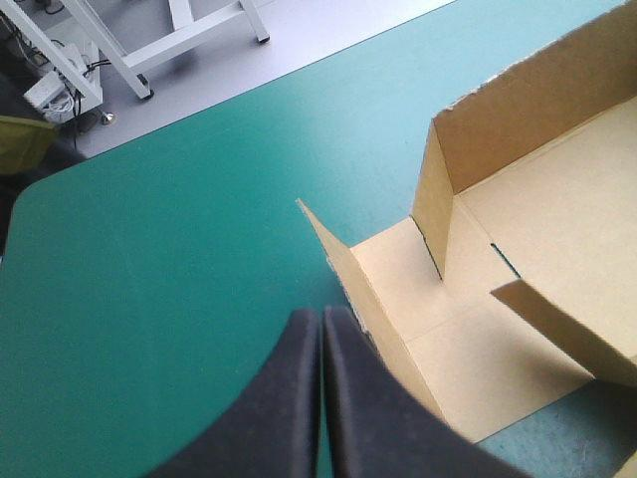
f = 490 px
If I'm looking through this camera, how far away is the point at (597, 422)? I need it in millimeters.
Looks like 317 mm.
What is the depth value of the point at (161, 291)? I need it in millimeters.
About 502 mm from the camera.
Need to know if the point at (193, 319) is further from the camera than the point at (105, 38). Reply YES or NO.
NO
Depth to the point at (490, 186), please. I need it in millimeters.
About 442 mm from the camera.
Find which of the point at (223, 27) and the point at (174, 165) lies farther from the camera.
The point at (223, 27) is the more distant one.
